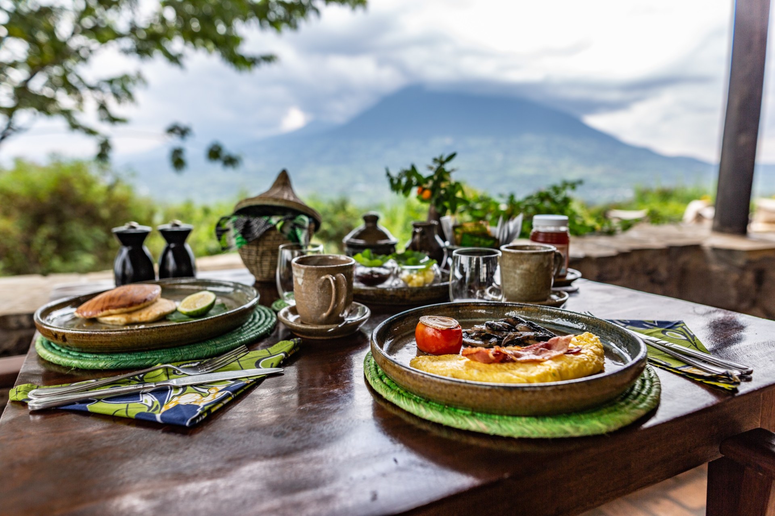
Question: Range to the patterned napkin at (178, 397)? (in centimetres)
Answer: approximately 52.4cm

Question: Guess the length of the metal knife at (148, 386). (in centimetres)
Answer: approximately 26.0cm

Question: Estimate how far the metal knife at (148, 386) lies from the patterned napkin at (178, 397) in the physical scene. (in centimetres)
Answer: approximately 4.2cm

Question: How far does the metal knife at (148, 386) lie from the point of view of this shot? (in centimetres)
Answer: approximately 54.1cm

